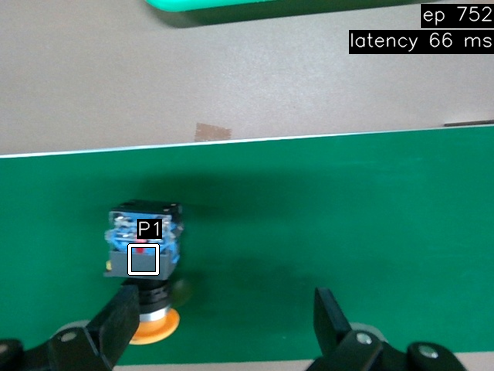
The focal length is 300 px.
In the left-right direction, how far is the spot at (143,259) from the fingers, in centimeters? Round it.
Left by 5 centimetres
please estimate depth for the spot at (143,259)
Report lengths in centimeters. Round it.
16 centimetres
